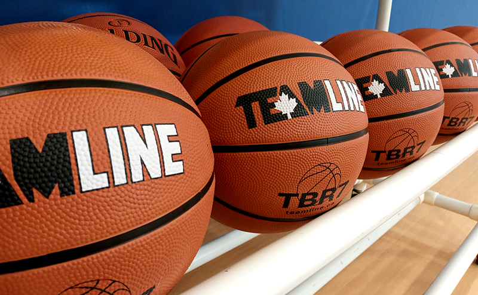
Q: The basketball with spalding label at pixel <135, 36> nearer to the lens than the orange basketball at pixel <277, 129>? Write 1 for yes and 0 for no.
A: 0
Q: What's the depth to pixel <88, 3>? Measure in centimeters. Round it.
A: 88 centimeters
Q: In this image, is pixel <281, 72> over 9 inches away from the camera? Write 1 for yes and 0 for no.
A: 1
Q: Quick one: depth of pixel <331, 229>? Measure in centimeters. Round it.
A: 41 centimeters
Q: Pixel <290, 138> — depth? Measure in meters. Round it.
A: 0.46 meters
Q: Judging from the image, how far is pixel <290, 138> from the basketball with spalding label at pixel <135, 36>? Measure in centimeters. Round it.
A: 32 centimeters
